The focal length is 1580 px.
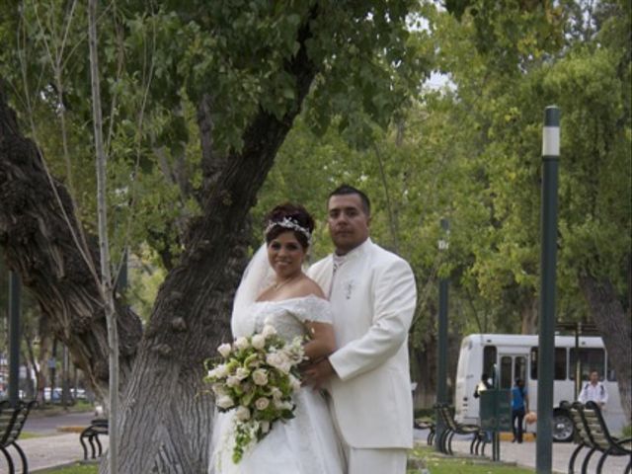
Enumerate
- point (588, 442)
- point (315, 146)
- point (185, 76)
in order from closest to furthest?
point (185, 76), point (588, 442), point (315, 146)

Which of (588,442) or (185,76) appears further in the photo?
(588,442)

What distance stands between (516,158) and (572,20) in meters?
5.90

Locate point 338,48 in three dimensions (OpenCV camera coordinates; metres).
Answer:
(0.16, -1.35, 11.30)

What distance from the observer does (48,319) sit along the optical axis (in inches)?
521

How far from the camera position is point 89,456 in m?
24.8

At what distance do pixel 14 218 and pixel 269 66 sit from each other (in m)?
2.58

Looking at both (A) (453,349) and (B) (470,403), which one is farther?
(A) (453,349)

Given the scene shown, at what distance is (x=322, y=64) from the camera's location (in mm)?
11539

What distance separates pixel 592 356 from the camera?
46.2 m

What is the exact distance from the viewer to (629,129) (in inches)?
1347

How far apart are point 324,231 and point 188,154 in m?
7.11

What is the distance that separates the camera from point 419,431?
45094 mm

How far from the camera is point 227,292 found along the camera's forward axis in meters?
13.0

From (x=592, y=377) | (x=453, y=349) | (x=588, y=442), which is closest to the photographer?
(x=588, y=442)

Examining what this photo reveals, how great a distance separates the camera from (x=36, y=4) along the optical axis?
9.87m

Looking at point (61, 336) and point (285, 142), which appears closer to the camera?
point (61, 336)

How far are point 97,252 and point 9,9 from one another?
2403 millimetres

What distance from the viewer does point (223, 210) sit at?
12578 mm

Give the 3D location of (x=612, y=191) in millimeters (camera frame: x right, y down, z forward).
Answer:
(6455, -999, 34312)

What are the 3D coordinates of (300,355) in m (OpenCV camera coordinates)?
(-0.07, 0.51, 6.79)

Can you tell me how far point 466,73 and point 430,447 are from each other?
9877mm

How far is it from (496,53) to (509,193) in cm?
2064
